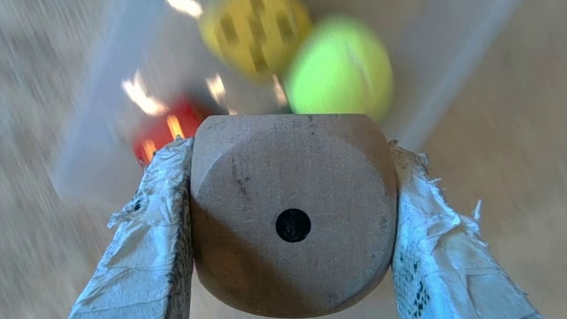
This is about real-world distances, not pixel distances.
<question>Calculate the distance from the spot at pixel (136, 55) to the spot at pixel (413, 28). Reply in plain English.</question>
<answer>The Euclidean distance from the spot at pixel (136, 55) to the spot at pixel (413, 28) measures 7.5 inches.</answer>
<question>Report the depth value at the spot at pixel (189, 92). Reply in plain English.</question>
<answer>The camera is separated from the spot at pixel (189, 92) by 11.4 inches.</answer>
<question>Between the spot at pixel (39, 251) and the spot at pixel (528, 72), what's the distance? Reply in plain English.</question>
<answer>Straight-line distance, the spot at pixel (39, 251) to the spot at pixel (528, 72): 15.5 inches.</answer>
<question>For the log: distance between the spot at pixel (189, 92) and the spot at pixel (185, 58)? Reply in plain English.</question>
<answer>As the crow flies, the spot at pixel (189, 92) to the spot at pixel (185, 58) is 0.9 inches.</answer>
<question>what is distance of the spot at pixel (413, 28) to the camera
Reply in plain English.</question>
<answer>The z-distance from the camera to the spot at pixel (413, 28) is 11.6 inches.</answer>
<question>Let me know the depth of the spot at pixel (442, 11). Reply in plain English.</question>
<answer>From where the picture was taken, the spot at pixel (442, 11) is about 11.6 inches away.</answer>
